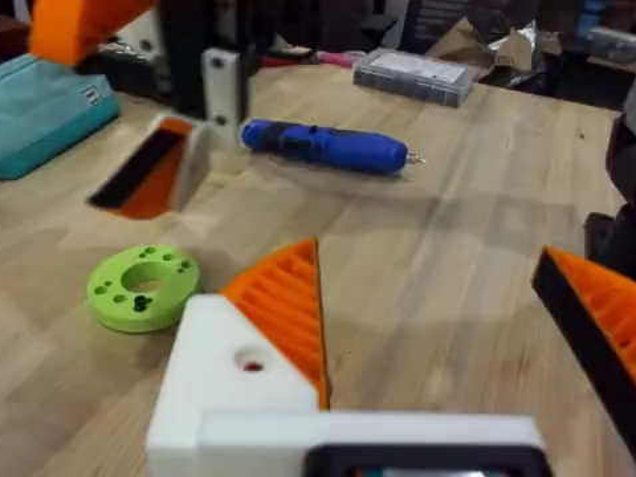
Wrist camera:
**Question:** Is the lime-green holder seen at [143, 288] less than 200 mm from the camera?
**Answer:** No.

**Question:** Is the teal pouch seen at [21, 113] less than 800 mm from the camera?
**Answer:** Yes.

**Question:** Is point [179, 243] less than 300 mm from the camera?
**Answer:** No.

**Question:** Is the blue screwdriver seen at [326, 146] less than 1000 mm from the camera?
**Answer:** Yes.

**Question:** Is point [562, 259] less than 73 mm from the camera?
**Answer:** No.

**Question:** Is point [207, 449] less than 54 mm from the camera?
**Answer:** No.

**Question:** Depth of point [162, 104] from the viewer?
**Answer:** 718 mm.

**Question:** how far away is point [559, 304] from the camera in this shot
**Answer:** 156 mm.

